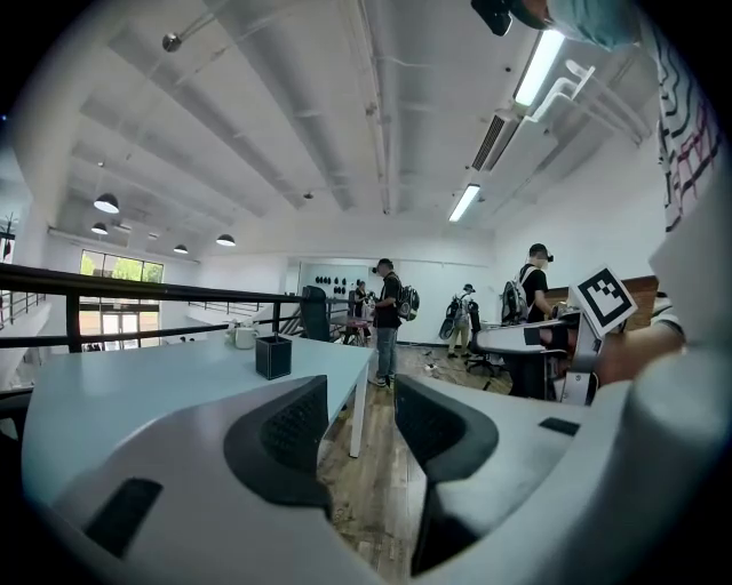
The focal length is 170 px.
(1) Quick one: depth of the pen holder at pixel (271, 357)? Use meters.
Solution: 0.497m
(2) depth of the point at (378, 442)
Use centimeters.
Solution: 108.9cm
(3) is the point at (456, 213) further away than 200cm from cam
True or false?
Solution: True
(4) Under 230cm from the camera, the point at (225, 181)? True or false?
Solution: False
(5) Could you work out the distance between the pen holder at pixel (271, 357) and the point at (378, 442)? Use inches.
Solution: 46.8in
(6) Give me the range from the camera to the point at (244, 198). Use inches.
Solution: 167.5in
